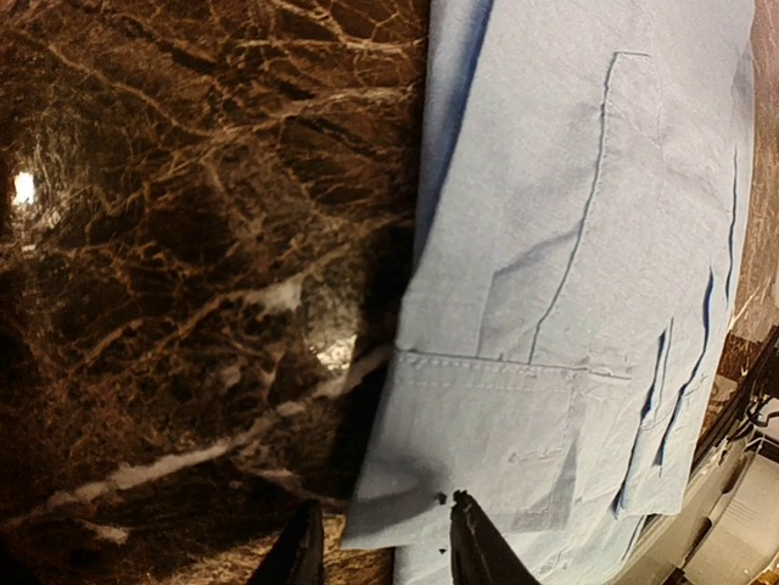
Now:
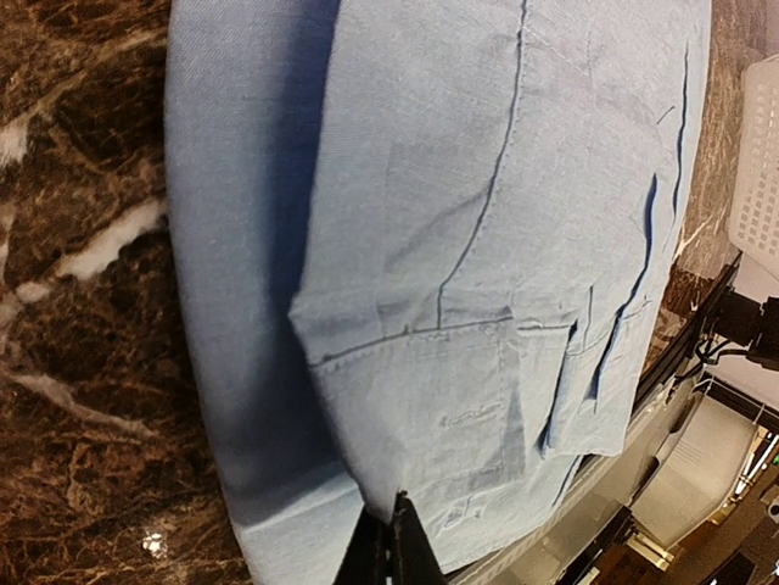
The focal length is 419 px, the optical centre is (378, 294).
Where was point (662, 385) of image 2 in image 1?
[716, 448]
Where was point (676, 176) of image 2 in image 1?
[728, 267]
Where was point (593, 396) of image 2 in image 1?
[659, 463]
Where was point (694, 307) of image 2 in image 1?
[744, 372]
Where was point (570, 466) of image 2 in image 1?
[636, 525]
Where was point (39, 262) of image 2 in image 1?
[300, 386]
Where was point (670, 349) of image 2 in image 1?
[723, 413]
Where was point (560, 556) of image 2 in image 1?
out of view
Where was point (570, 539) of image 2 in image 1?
out of view
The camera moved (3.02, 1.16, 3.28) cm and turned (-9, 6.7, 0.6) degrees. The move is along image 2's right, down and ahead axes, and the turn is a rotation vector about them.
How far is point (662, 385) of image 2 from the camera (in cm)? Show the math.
Same point in image 1: (716, 448)
Lens distortion: too large to triangulate
Depth by eye ≈ 36.3 cm
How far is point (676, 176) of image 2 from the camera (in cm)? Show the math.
Same point in image 1: (728, 267)
Lens distortion: too large to triangulate
Depth by eye ≈ 16.7 cm
